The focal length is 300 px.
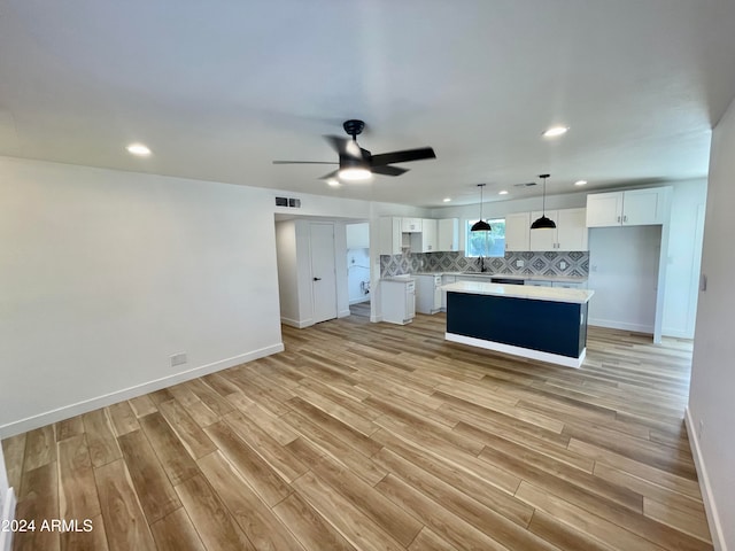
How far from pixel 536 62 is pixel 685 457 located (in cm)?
293

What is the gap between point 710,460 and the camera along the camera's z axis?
1.86 metres

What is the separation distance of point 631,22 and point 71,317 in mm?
4564

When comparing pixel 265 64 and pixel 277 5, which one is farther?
pixel 265 64

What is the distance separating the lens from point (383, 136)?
7.75 feet

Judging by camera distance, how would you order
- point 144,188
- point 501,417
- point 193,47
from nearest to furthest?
1. point 193,47
2. point 501,417
3. point 144,188

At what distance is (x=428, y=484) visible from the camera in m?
2.06

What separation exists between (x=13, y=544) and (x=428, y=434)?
2.68m

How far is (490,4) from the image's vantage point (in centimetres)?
109

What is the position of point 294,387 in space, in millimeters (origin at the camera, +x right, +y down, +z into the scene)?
(-845, 1298, 3512)

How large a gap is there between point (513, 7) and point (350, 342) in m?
4.58

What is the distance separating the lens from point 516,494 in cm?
197

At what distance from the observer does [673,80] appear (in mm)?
1650

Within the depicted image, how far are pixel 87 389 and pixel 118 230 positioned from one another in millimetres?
1664

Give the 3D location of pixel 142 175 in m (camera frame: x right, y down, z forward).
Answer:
(-2.45, -1.10, 3.31)

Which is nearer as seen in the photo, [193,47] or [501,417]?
[193,47]

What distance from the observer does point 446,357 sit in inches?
170

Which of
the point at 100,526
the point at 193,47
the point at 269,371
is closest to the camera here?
the point at 193,47

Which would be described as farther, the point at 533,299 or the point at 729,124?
the point at 533,299

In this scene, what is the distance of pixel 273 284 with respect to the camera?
4.55 metres

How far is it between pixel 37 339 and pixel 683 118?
5.65 metres

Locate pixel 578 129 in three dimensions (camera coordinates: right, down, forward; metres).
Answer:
(1.61, -1.12, 2.32)

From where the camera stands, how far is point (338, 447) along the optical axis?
246 centimetres
